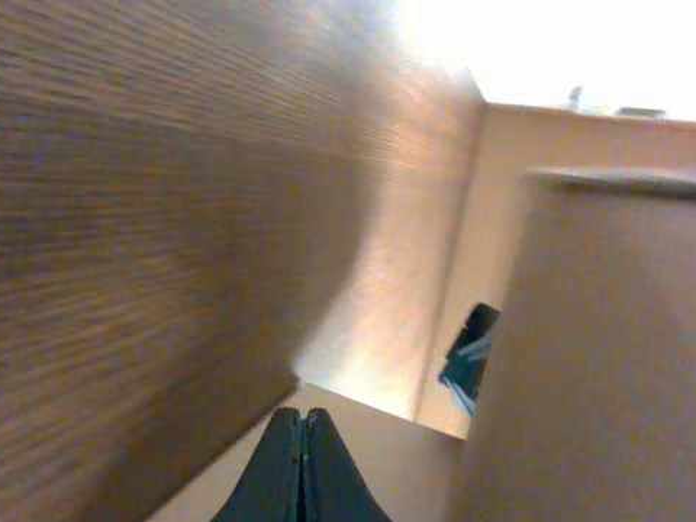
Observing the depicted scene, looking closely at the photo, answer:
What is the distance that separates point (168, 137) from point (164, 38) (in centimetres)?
2.7

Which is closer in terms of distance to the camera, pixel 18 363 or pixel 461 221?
pixel 18 363

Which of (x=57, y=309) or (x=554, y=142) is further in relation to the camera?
(x=554, y=142)

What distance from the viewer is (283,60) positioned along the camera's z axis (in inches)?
7.51

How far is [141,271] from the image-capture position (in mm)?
139

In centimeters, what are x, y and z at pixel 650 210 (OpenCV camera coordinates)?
(9.8, -1.6, 16.1)

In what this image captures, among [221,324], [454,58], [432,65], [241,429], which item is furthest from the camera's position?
[454,58]

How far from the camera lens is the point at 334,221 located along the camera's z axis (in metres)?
0.279

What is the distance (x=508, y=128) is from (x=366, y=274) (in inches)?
23.13

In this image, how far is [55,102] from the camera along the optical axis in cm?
10.2

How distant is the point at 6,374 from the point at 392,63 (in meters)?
0.289

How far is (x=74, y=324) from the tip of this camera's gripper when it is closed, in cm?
7.1

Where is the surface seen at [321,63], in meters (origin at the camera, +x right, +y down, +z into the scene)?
(-0.013, -0.093, 0.222)

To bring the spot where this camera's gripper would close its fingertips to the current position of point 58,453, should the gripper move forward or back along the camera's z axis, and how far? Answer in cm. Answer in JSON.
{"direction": "forward", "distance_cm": 2.8}

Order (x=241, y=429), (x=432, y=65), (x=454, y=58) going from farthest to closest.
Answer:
(x=454, y=58) → (x=432, y=65) → (x=241, y=429)

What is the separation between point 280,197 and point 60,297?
0.114 meters

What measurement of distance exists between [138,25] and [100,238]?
0.189ft

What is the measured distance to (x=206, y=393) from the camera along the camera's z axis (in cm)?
18.7

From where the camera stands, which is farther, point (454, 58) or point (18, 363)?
point (454, 58)

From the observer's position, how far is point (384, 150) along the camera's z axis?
13.46 inches

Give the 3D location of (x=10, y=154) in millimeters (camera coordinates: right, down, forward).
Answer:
(-73, -23, 95)

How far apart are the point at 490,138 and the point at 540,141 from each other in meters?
0.079

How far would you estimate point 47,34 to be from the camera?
97 millimetres

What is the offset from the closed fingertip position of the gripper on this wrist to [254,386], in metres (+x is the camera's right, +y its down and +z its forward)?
(-0.037, 0.027, 0.132)

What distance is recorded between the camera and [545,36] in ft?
1.743

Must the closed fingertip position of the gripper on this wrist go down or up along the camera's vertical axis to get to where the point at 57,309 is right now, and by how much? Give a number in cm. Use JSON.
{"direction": "up", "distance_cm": 2.2}

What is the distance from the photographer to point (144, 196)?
0.441ft
